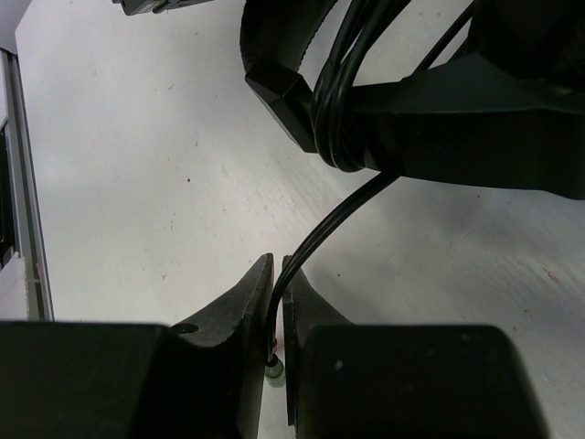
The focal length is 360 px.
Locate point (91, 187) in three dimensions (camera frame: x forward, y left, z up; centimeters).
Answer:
(31.1, 17.6, 3.2)

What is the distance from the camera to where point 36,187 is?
41.1 centimetres

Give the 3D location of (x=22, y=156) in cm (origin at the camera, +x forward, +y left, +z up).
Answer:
(45.0, 34.4, 8.6)

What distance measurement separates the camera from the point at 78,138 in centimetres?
34.8

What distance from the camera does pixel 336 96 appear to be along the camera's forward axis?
0.302ft

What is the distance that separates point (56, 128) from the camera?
1.265 ft

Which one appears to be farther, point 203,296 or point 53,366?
point 203,296

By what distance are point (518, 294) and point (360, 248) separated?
0.06 meters

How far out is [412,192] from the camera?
0.492ft

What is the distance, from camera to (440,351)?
34 millimetres

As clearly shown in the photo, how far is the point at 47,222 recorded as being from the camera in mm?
349

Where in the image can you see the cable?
(340,212)

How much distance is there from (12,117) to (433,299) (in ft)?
1.94

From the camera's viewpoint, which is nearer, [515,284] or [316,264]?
[515,284]

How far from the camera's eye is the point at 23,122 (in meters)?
0.48

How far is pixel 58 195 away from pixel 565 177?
395 mm

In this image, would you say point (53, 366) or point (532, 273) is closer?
point (53, 366)

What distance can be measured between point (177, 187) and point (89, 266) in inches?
4.47
